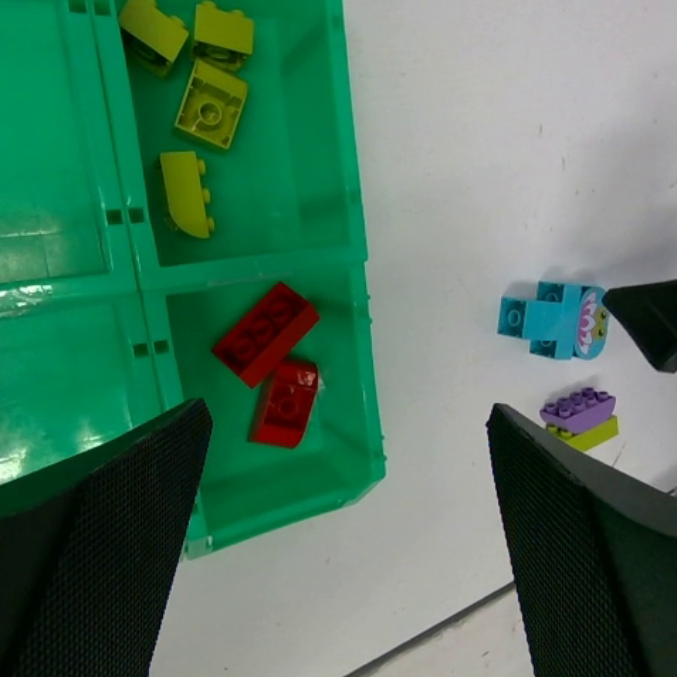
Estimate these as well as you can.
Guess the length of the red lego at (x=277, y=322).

about 6.2 cm

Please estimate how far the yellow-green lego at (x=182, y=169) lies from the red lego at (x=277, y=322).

about 10.6 cm

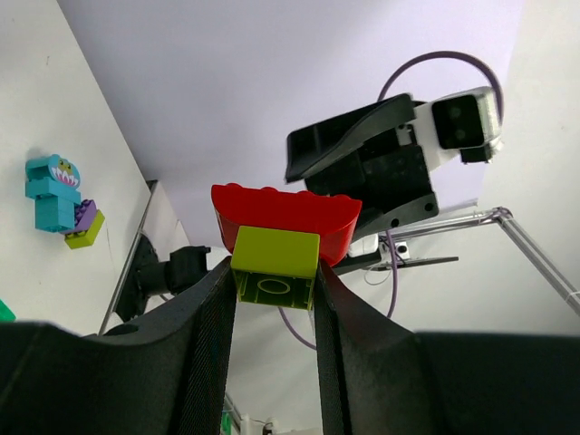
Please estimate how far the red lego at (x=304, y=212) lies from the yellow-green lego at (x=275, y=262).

about 2.6 cm

